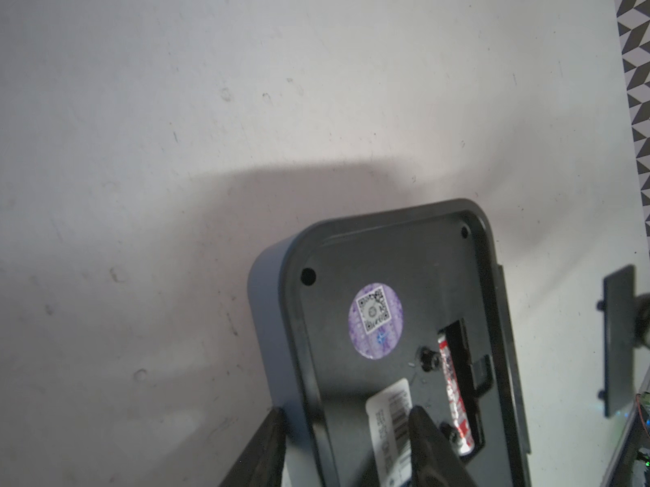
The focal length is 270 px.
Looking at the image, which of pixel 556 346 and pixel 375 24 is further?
pixel 556 346

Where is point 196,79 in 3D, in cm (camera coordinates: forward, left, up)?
(9.9, 4.7, 5.6)

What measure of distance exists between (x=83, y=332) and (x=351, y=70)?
14.7 centimetres

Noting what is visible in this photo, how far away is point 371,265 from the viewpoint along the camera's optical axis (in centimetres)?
10.1

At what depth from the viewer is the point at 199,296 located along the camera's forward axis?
95mm

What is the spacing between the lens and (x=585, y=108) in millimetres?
310

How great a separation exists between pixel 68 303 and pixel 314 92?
0.382ft

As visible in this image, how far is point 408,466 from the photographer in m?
0.097

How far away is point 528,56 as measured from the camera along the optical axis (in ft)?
0.795

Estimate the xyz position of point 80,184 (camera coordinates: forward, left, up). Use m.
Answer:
(0.080, 0.074, 0.016)

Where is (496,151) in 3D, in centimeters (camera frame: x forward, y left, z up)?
(20.4, -12.5, 6.3)

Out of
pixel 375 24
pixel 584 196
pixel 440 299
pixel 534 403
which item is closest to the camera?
pixel 440 299

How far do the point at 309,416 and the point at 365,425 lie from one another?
25mm

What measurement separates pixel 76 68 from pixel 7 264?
5.7 cm

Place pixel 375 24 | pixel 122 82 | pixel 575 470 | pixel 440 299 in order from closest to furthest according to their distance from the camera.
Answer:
pixel 122 82 → pixel 440 299 → pixel 375 24 → pixel 575 470

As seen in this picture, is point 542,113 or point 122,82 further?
point 542,113

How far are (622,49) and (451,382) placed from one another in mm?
555

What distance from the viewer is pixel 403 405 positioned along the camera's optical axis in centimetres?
10.2

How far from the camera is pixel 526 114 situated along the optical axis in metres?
0.235

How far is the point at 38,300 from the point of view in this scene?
0.074 m

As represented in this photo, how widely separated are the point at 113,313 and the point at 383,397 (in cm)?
9.4

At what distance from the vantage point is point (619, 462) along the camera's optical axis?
0.915 feet

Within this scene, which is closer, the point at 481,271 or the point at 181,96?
the point at 181,96
